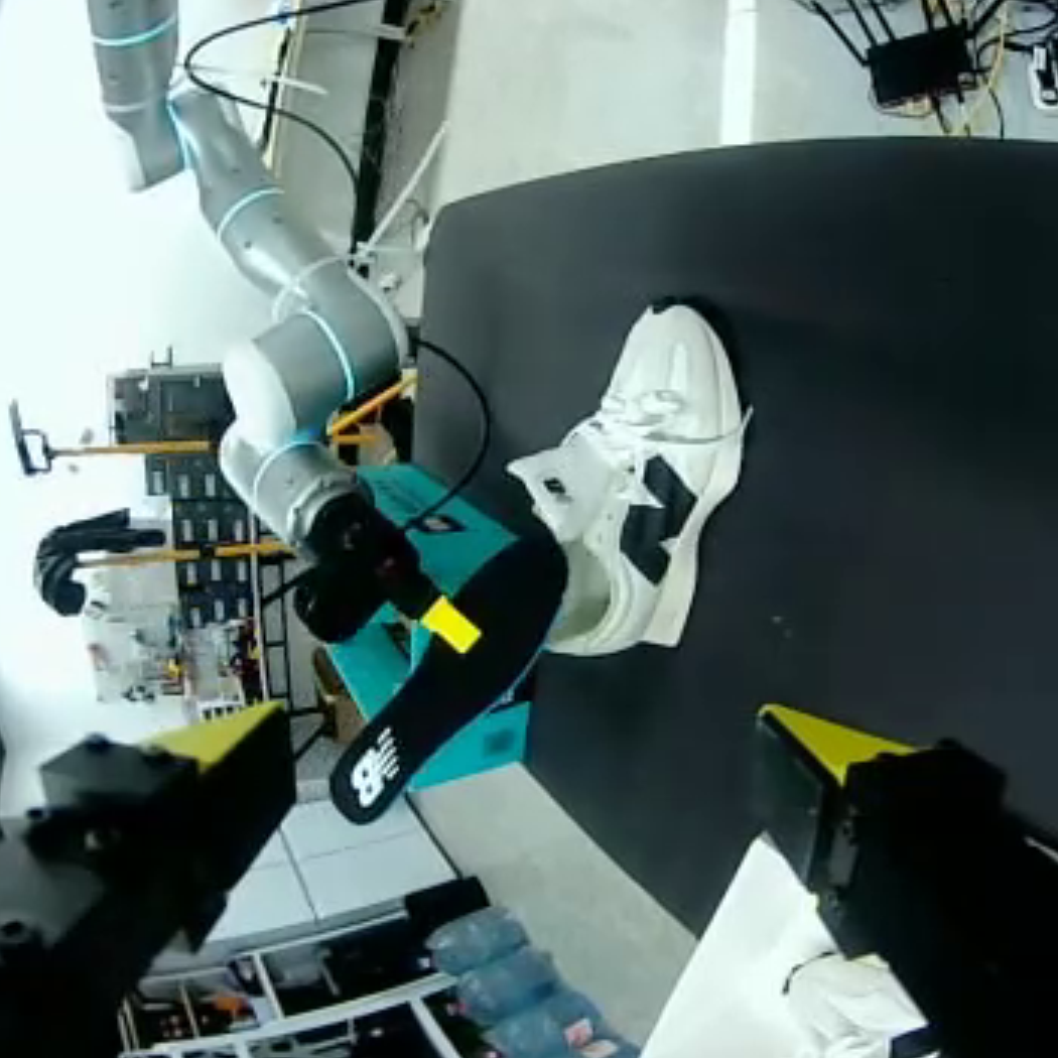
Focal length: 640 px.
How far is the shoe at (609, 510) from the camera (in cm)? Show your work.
True span ≈ 28.0 cm
Opposite edges: (558, 650), (684, 307)
Span in pixels = sqrt((684 - 558)^2 + (650 - 307)^2) = 365 px
Distance = focal length * true span / span in pixels = 640 * 28.0 / 365 = 49.1 cm
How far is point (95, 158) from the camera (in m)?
2.302
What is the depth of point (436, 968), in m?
2.277
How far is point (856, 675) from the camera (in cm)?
38.1
